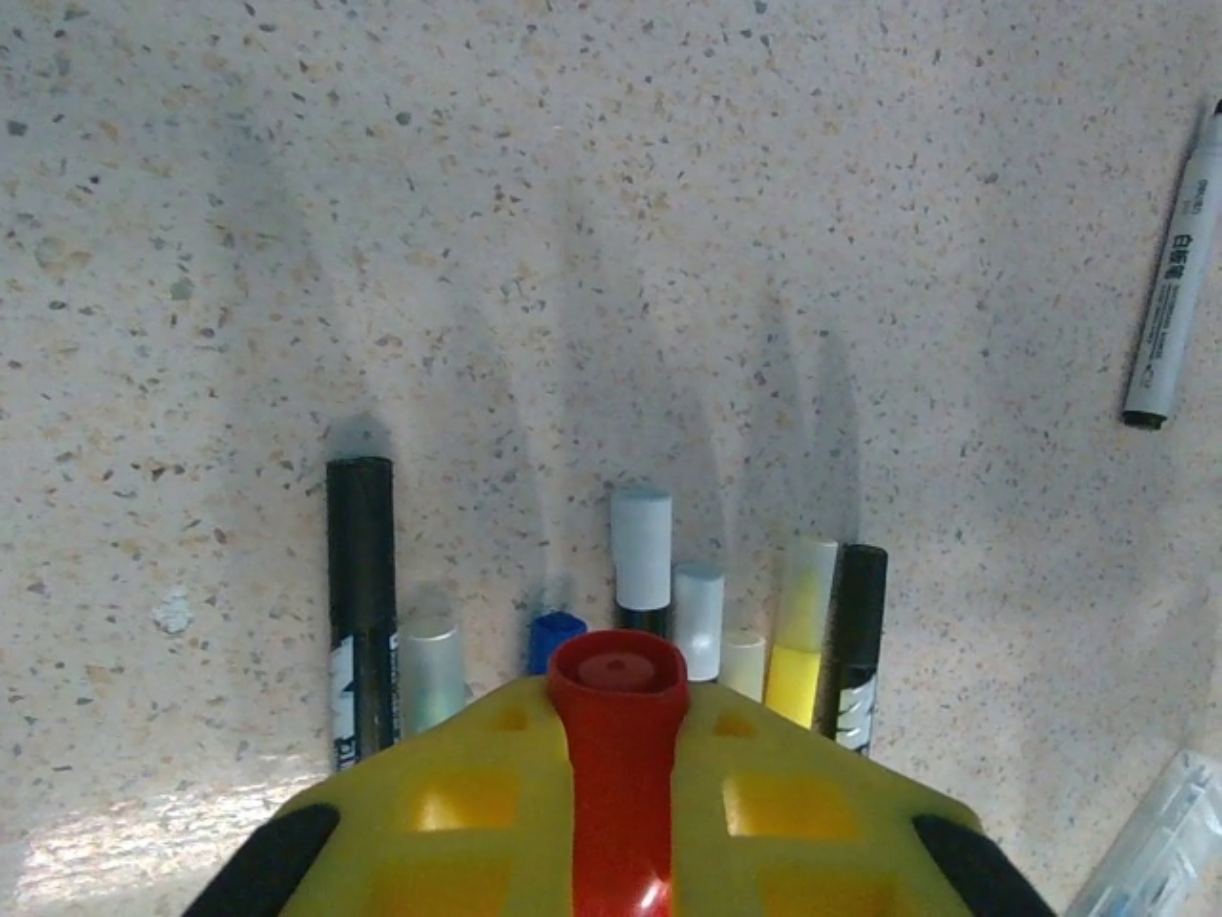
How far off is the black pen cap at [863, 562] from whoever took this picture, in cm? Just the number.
24.3
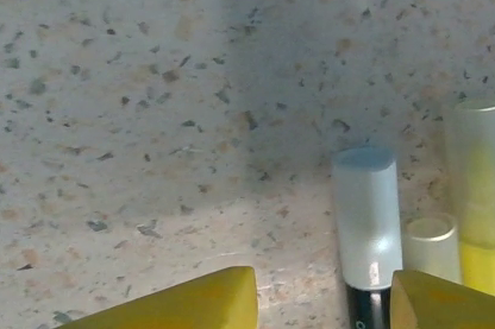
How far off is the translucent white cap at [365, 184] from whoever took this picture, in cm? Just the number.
10.5
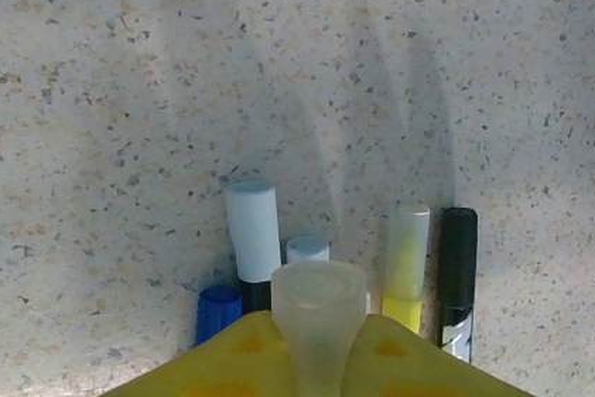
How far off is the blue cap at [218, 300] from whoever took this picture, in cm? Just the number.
17.9
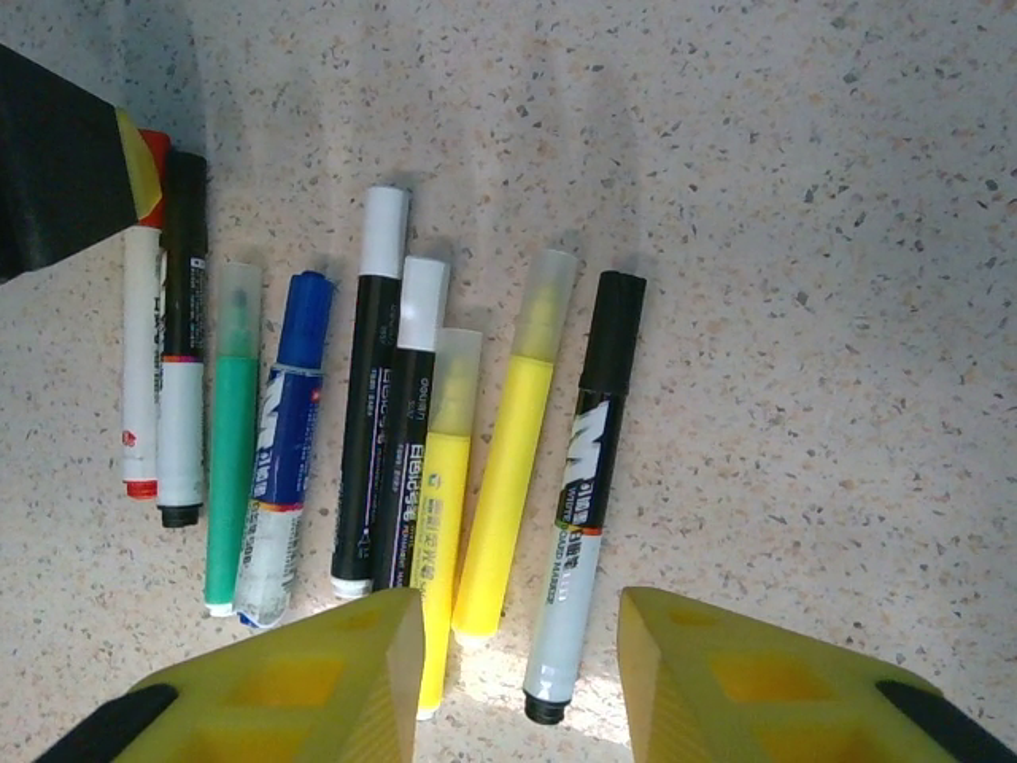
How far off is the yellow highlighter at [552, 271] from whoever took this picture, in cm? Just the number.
20.0
